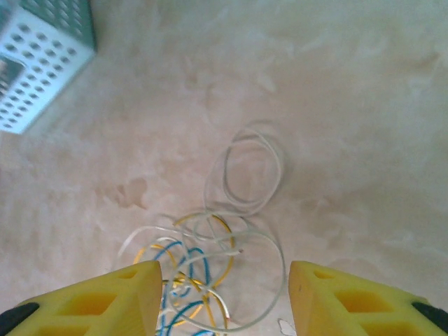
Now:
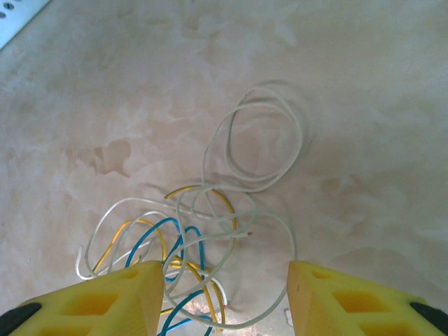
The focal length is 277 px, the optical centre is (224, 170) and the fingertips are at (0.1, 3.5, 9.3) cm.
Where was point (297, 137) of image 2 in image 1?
[277, 167]
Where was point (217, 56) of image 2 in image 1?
[213, 103]
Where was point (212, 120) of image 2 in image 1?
[211, 157]
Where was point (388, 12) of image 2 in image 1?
[343, 60]
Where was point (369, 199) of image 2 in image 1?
[341, 216]
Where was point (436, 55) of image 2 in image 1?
[383, 92]
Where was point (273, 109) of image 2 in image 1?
[259, 144]
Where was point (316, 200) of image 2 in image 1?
[297, 220]
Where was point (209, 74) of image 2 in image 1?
[208, 118]
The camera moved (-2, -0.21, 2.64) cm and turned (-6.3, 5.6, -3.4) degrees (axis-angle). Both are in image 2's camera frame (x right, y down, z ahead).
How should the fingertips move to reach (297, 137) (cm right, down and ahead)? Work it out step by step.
In image 1: (277, 167)
Lens distortion: small
With the camera's turn undone = (277, 167) rotated by (6.3, -5.6, 3.4) degrees = (251, 139)
Parallax in x = 251 - 297 = -46 px
Pixels from centre = 251 - 224 = 27 px
Depth = (focal length * move right - pixels from centre * move ahead) / parallax = (277 * (-2) - 27 * 2.64) / (-46) = (-554 - 71.28) / (-46) = -625.28 / (-46) = 13.6 cm
Right of the camera = (x - centre x) * depth / focal length = (297 - 224) * 13.6 / 277 = 3.6 cm
Down from the camera = (y - centre y) * depth / focal length = (137 - 170) * 13.6 / 277 = -1.6 cm
Offset = (right, down, depth) - fingertips = (3.6, -1.6, 13.6) - (0.1, 3.5, 9.3) = (3.5, -5.1, 4.3) cm
Is that point where the fingertips would close? no
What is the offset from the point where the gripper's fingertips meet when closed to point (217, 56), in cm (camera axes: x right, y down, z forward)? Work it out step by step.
In image 1: (213, 103)
Lens distortion: small
With the camera's turn undone = (213, 103) rotated by (6.3, -5.6, 3.4) degrees = (190, 68)
Parallax in x = 190 - 217 = -27 px
Pixels from centre = 190 - 224 = -34 px
Depth = (focal length * move right - pixels from centre * move ahead) / parallax = (277 * (-2) - (-34) * 2.64) / (-27) = (-554 - (-89.76)) / (-27) = -464.24 / (-27) = 17.2 cm
Right of the camera = (x - centre x) * depth / focal length = (217 - 224) * 17.2 / 277 = -0.4 cm
Down from the camera = (y - centre y) * depth / focal length = (56 - 170) * 17.2 / 277 = -7.1 cm
Offset = (right, down, depth) - fingertips = (-0.4, -7.1, 17.2) - (0.1, 3.5, 9.3) = (-0.5, -10.6, 7.9) cm
Is that point where the fingertips would close? no
